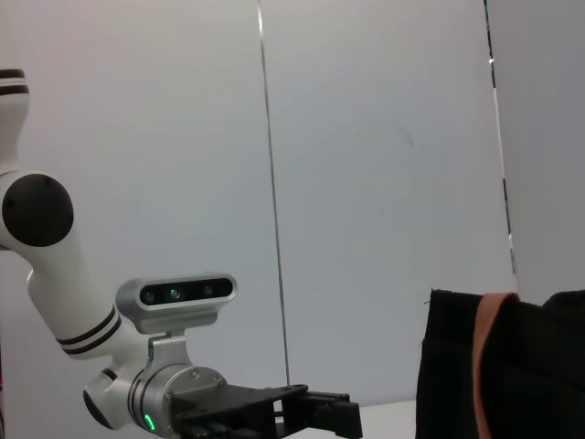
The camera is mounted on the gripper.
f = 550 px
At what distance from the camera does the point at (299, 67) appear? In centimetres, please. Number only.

96.8

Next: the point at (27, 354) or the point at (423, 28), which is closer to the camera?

point at (27, 354)

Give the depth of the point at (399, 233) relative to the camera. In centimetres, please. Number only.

97.6

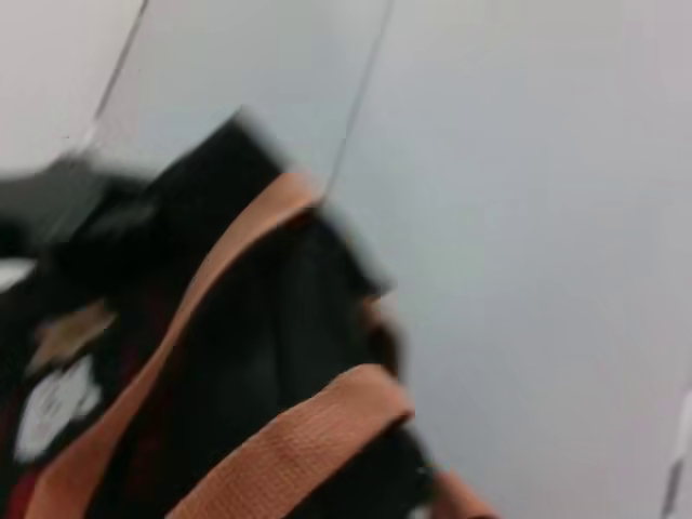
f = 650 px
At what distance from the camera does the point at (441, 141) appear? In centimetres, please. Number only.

72.5

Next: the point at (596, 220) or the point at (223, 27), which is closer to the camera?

point at (596, 220)

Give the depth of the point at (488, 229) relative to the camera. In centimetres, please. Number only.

67.2

